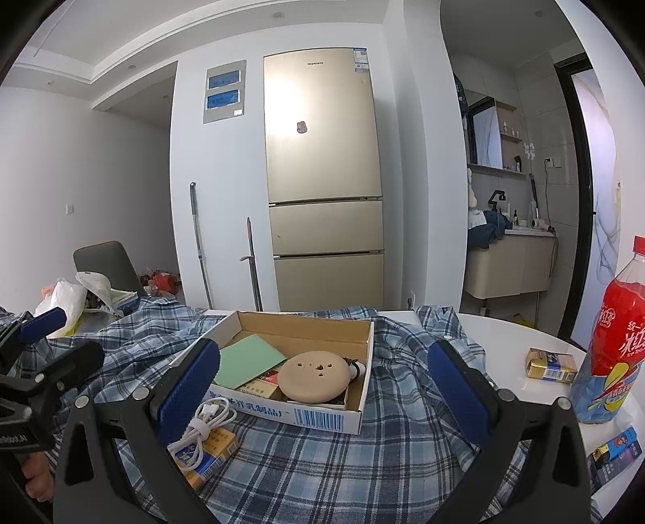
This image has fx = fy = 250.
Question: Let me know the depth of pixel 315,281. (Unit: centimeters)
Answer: 119.6 cm

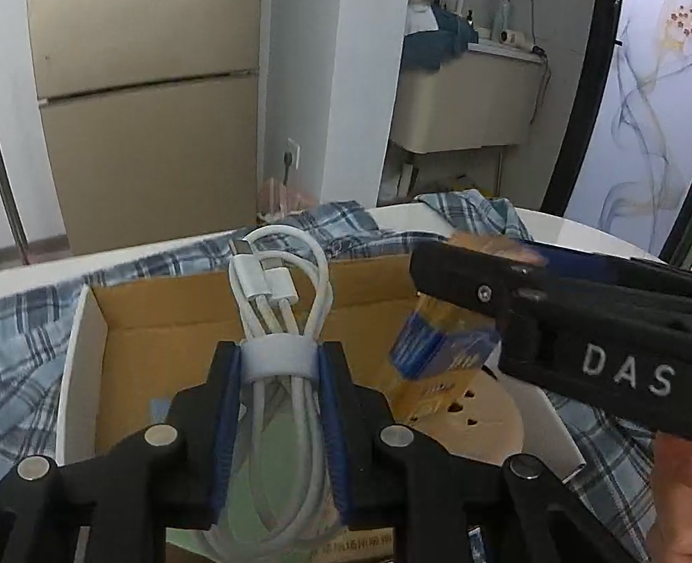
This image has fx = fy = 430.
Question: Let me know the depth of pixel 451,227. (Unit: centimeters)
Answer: 43.7 cm

